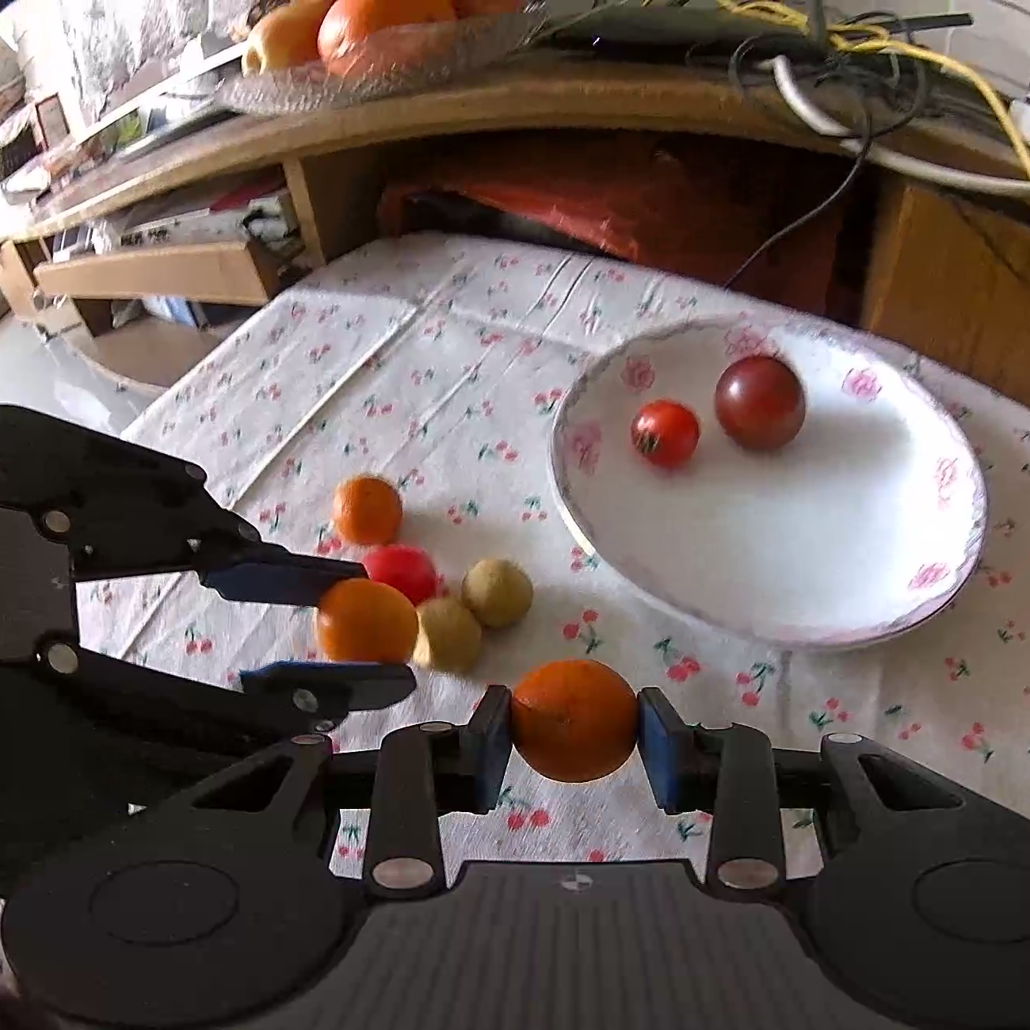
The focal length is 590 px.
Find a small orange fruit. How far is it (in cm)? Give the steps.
Location: (574, 713)
Edge pixels: (574, 659), (574, 781)
Span in the image = 781 - 659 = 122 px
True span ≈ 3.0 cm
Depth = focal length · true span / span in the image = 590 · 3.0 / 122 = 14.5 cm
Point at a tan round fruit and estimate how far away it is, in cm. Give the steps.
Location: (495, 588)
Edge pixels: (474, 565), (521, 618)
Span in the image = √((521 - 474)² + (618 - 565)²) = 71 px
True span ≈ 2.6 cm
Depth = focal length · true span / span in the image = 590 · 2.6 / 71 = 21.6 cm
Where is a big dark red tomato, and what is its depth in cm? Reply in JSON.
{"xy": [759, 398], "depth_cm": 23.0}
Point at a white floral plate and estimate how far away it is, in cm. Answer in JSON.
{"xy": [838, 538], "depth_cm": 22.4}
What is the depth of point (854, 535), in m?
0.22
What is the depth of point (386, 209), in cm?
38.5
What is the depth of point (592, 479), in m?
0.23
